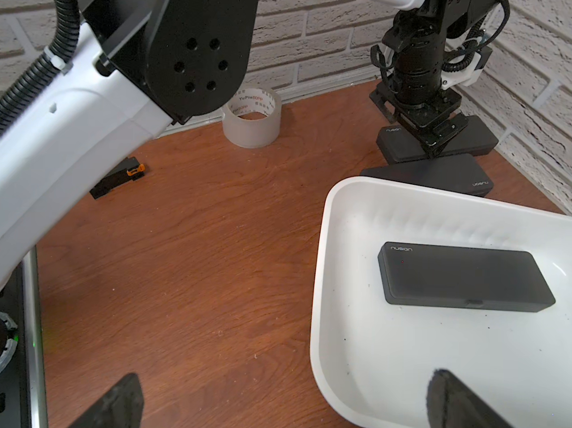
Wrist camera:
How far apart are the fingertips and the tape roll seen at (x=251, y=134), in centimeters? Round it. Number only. 42
